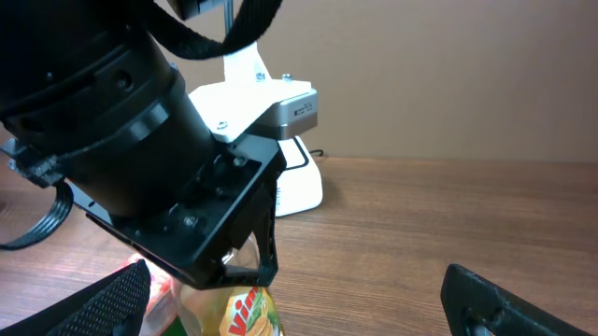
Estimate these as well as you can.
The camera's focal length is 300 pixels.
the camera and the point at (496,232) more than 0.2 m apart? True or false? true
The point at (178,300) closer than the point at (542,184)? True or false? true
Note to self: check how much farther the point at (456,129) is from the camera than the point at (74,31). 0.480 m
